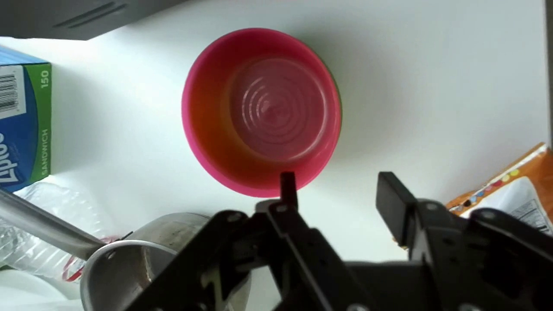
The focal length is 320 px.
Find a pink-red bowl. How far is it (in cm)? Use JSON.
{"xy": [262, 112], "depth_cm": 27.9}
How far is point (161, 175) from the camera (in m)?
0.33
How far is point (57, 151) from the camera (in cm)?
34.6
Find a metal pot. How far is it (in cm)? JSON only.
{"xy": [125, 262], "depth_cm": 33.5}
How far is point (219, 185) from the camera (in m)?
0.32
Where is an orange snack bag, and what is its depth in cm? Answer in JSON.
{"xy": [517, 192], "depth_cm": 21.3}
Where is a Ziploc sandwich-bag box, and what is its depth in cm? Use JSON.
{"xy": [26, 71], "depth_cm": 28.8}
